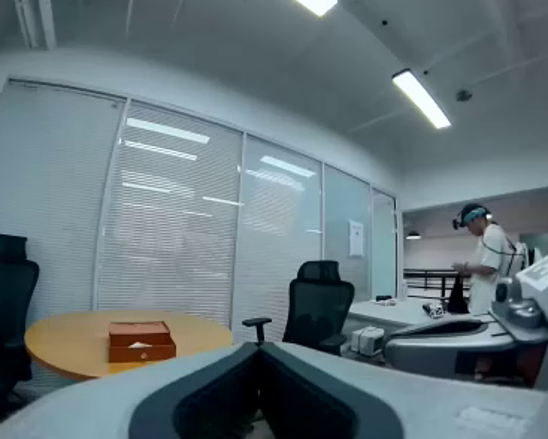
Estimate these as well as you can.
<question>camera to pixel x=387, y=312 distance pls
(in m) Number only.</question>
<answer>1.613</answer>
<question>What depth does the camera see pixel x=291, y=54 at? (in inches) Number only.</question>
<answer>100.5</answer>
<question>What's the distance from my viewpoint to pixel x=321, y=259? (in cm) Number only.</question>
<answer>259.3</answer>
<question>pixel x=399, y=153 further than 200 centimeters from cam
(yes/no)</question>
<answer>Yes.</answer>
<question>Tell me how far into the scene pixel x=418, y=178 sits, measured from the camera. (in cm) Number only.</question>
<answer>391.0</answer>
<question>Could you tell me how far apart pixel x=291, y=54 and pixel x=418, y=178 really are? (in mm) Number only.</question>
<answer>3154</answer>
